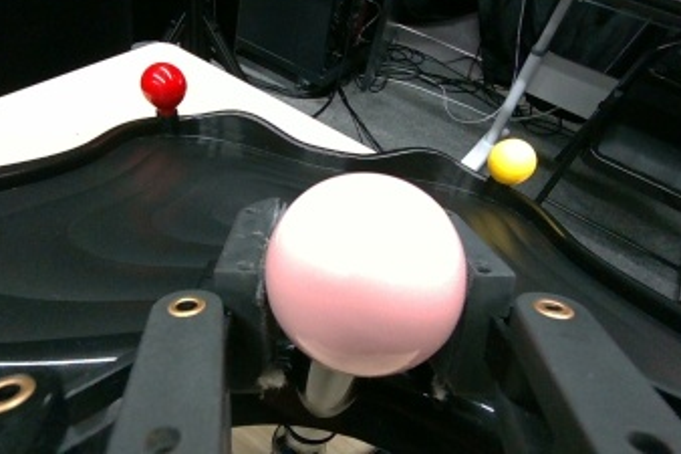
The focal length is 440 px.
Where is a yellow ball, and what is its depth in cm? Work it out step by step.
Pixel: (512, 160)
Endpoints: (495, 178), (529, 144)
Size in the image = √((529 − 495)² + (178 − 144)²) = 48 px
True size ≈ 3.2 cm
Depth = focal length × true size ÷ size in the image = 440 × 3.2 ÷ 48 = 29.3 cm
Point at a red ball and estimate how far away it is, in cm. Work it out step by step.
Pixel: (162, 85)
Endpoints: (146, 69), (178, 102)
Size in the image = √((178 − 146)² + (102 − 69)²) = 46 px
True size ≈ 3.0 cm
Depth = focal length × true size ÷ size in the image = 440 × 3.0 ÷ 46 = 28.7 cm
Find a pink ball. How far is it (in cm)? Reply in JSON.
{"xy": [365, 273], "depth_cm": 7.0}
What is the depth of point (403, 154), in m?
0.325
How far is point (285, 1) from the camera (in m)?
1.557
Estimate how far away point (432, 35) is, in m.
2.079
